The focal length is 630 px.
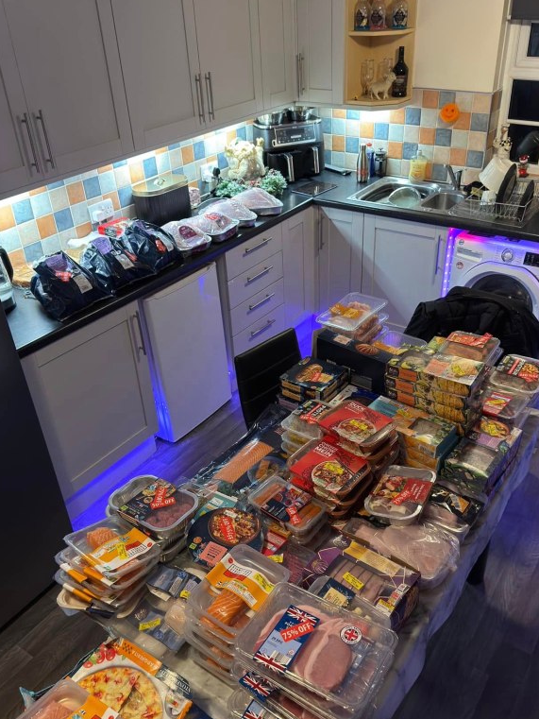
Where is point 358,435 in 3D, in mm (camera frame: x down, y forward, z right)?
(210, 1748, 247)

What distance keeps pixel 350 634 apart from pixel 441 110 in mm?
3369

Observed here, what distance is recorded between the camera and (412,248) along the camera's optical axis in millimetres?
3726

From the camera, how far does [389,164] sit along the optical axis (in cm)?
418

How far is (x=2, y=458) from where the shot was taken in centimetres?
231

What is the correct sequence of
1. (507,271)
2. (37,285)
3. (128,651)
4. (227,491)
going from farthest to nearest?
(507,271) > (37,285) > (227,491) > (128,651)

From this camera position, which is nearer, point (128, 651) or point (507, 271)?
point (128, 651)

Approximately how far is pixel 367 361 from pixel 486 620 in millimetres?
1173

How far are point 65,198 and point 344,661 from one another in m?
2.60

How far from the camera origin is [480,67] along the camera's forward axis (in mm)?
3555

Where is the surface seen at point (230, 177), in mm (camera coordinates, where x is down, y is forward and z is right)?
(-1101, 3868, -232)

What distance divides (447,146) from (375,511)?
295 centimetres

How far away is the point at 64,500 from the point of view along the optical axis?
9.25ft

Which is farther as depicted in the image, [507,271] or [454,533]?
[507,271]

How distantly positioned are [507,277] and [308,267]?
4.11 feet

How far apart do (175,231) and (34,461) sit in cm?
131

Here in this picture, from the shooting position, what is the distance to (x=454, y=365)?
1.90 m

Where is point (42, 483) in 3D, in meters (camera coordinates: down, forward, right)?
(0.49, 2.52, -0.89)

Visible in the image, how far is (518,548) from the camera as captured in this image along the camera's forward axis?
2703 mm

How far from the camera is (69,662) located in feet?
7.80

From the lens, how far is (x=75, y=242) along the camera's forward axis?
310cm

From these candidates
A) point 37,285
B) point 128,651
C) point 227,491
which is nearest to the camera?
point 128,651

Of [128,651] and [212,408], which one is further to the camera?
[212,408]
